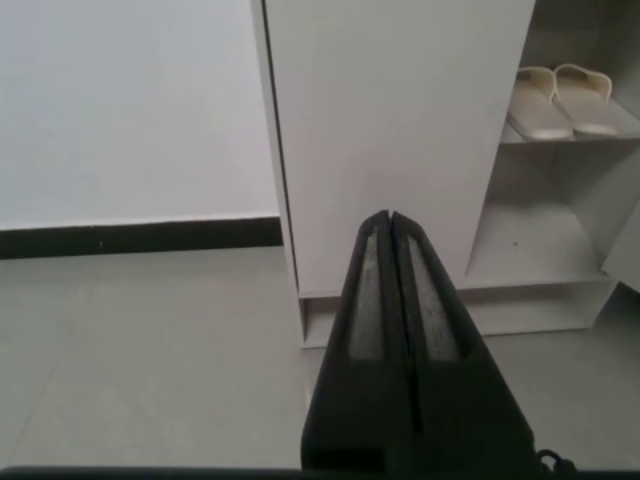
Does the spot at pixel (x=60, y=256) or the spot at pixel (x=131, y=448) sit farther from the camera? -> spot at pixel (x=60, y=256)
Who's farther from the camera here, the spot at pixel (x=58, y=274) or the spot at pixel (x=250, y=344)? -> spot at pixel (x=58, y=274)
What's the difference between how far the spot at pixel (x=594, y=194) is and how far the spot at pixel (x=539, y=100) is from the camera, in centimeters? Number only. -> 9.0
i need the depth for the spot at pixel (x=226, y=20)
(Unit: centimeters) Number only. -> 60.7
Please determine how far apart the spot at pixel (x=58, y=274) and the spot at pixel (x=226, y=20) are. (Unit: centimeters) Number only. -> 56.5
